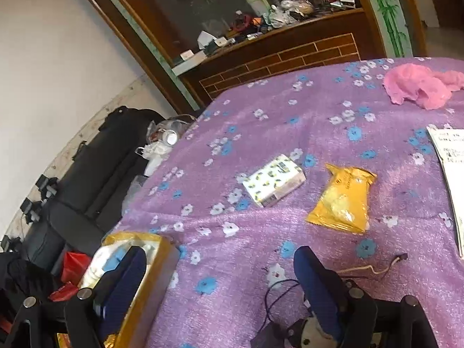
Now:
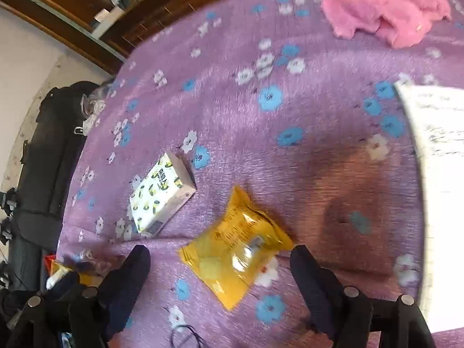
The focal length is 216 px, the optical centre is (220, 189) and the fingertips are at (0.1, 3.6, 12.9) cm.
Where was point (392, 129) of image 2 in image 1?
[426, 151]
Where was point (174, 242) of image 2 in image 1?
[290, 208]
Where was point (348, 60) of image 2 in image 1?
[400, 116]
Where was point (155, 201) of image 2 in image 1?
[276, 180]
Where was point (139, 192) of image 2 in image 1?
[256, 176]
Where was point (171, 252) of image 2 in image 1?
[284, 217]
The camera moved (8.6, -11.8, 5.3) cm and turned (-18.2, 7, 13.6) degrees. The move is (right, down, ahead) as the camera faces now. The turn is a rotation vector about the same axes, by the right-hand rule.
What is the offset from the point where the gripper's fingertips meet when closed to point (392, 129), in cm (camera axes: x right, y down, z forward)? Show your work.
Match in image 1: (426, 151)
Lens distortion: too large to triangulate
Depth by eye ≈ 12.0 cm
Right of the camera ≈ 13.2 cm
Down from the camera ≈ -4.6 cm
From the fingertips = (right, down, depth) − fingertips = (13.2, -4.6, 12.0) − (0.1, 3.6, 12.9) = (13.1, -8.2, -0.9) cm
Would closing now pinch that exact spot? no
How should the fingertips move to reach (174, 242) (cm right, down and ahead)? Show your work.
Match in image 1: (290, 208)
Lens distortion: small
With the camera's turn undone = (290, 208) rotated by (18.2, -7, -13.6) degrees = (258, 125)
Disparity in y = 125 − 242 = -117 px
Pixels from centre = 125 − 189 = -64 px
Depth = (focal length × move down − pixels from centre × move ahead) / disparity = (216 × (-11.8) − (-64) × 5.3) / (-117) = (-2548.8 − (-339.2)) / (-117) = -2209.6 / (-117) = 18.9 cm
Right of the camera ≈ -4.2 cm
Down from the camera ≈ 4.8 cm
From the fingertips = (right, down, depth) − fingertips = (-4.2, 4.8, 18.9) − (0.1, 3.6, 12.9) = (-4.3, 1.2, 6.0) cm
Would closing now pinch that exact spot? no
